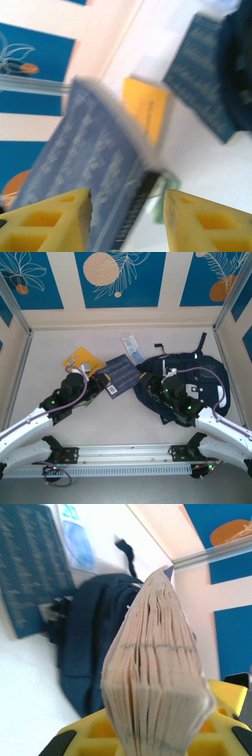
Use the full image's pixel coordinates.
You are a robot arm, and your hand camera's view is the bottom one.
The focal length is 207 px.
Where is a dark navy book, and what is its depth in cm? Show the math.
Location: (152, 661)
Opposite edges: (100, 685), (197, 653)
Span in the image = √((197 - 100)² + (685 - 653)²) = 102 px
Real span ≈ 3.0 cm
Depth = focal length × real span / span in the image = 207 × 3.0 / 102 = 6.1 cm
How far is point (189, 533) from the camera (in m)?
0.728
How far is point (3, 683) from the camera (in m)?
0.238
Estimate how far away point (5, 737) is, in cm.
23.2
